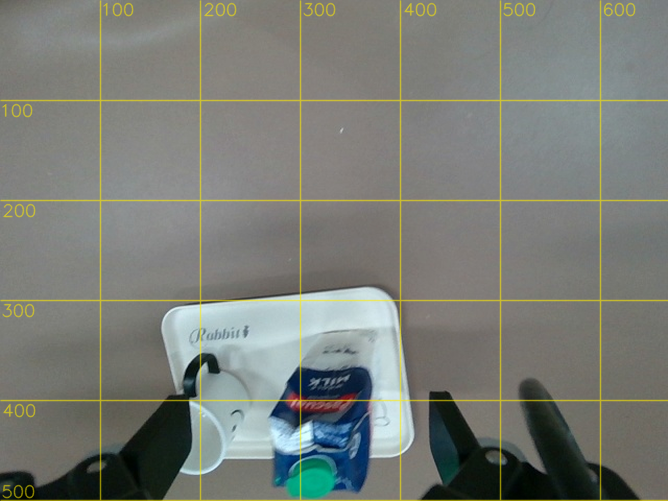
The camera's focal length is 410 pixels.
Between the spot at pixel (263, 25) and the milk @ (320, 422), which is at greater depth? the spot at pixel (263, 25)
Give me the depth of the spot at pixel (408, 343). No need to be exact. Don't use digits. four hundred seventy-nine millimetres
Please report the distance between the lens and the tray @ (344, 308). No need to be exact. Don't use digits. four hundred seventy-seven millimetres
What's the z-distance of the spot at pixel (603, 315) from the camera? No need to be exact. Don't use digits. four hundred thirty-one millimetres
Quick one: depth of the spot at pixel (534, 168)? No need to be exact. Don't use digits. four hundred fifteen millimetres
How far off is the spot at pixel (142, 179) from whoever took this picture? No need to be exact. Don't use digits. five hundred two millimetres
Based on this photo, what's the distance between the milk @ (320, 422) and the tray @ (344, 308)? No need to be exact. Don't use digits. one hundred ninety-four millimetres
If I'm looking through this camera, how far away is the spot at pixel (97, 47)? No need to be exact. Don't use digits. four hundred seventy-nine millimetres
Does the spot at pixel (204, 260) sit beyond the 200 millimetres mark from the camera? yes
